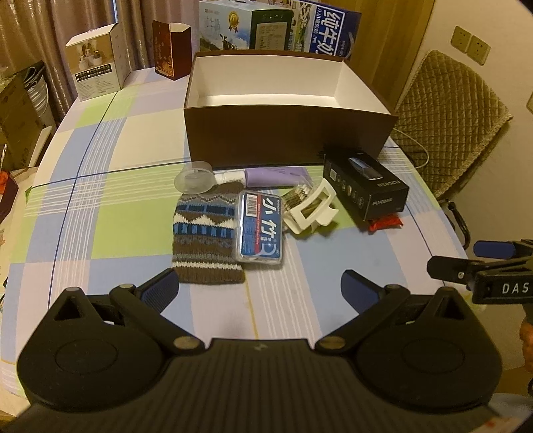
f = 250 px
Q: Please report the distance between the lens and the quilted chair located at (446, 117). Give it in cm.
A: 65.5
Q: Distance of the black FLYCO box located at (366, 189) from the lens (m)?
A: 0.302
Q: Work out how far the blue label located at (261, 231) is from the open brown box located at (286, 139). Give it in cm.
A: 16.2
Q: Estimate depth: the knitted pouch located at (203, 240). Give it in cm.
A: 29.1
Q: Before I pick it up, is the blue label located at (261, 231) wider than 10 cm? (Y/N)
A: N
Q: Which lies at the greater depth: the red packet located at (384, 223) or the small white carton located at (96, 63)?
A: small white carton
